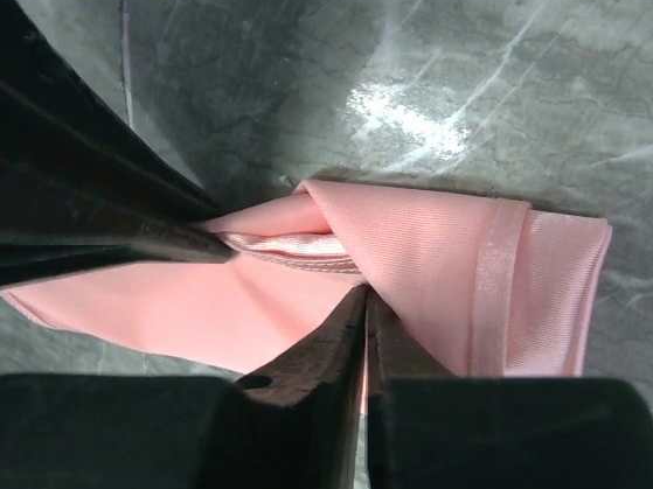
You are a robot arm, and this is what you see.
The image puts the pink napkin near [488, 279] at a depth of 4.1 inches.
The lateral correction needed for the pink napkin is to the right.
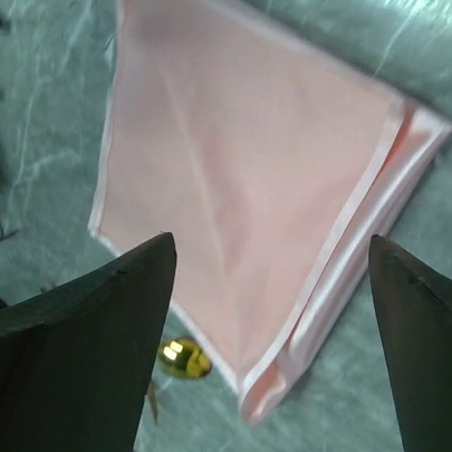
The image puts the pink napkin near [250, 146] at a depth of 11.0 inches.
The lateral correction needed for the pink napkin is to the left.
